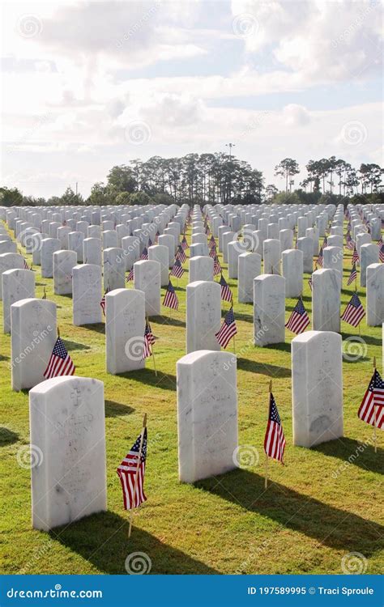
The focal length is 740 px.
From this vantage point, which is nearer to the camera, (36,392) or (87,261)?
(36,392)

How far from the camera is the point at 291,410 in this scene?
1193 centimetres

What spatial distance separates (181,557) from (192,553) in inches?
5.4

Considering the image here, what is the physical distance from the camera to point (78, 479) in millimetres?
8242

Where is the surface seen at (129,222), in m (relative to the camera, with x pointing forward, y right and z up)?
(40.00, -3.40, 4.36)

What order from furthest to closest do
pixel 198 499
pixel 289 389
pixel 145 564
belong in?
pixel 289 389
pixel 198 499
pixel 145 564

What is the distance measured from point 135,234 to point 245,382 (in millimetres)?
20512

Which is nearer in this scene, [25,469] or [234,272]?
[25,469]

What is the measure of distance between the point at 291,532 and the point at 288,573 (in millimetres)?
859

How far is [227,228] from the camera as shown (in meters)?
37.5

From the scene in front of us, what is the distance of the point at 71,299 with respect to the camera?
2288cm

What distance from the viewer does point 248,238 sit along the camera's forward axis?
3241 cm

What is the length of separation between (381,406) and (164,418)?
3344 mm

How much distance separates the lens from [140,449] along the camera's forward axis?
25.8 ft

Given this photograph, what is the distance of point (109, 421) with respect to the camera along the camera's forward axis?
1132 cm

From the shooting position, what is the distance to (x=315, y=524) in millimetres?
8188

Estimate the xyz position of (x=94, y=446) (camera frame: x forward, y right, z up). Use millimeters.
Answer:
(8359, -1104, -1618)

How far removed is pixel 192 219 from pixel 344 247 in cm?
1557

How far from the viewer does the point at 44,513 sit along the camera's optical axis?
8039mm

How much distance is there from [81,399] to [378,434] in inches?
196

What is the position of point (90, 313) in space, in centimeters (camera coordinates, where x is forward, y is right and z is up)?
(1905, -262, -26)

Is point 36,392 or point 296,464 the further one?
point 296,464

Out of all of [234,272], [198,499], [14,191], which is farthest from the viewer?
[14,191]
